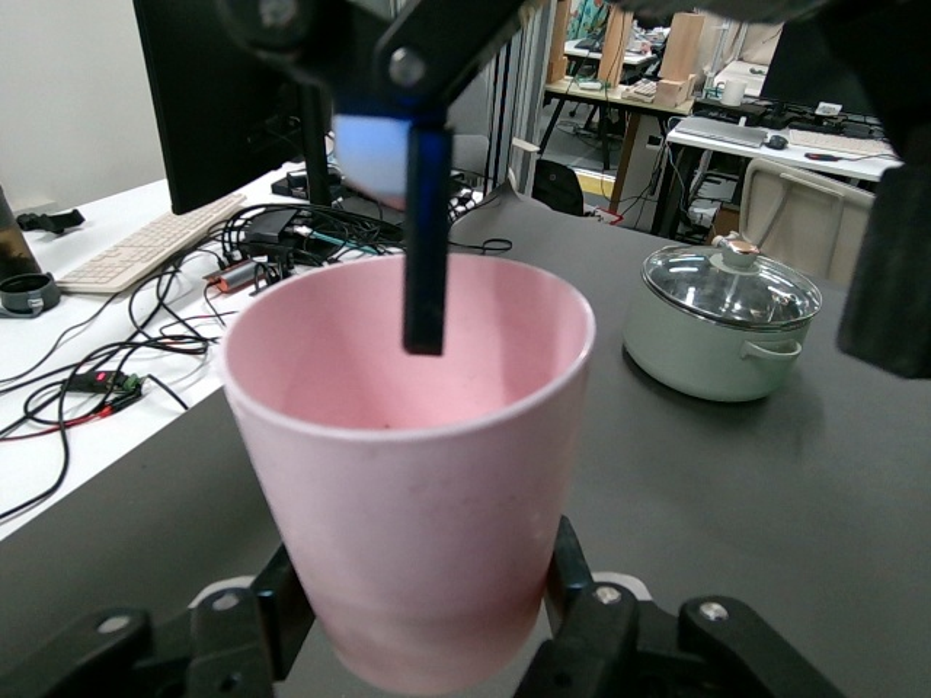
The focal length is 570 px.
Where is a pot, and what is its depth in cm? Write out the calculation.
Location: (719, 316)
Opposite edges: (639, 285), (798, 353)
Size in the image = sqrt((798 - 639)**2 + (353 - 285)**2) = 173 px
Physical size ~ 21.9 cm
Depth = focal length * physical size / size in the image = 570 * 21.9 / 173 = 72.2 cm
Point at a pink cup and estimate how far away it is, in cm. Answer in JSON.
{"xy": [412, 471], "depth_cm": 8.2}
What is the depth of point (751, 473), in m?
0.687
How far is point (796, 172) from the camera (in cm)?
136.8
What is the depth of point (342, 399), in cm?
14.5
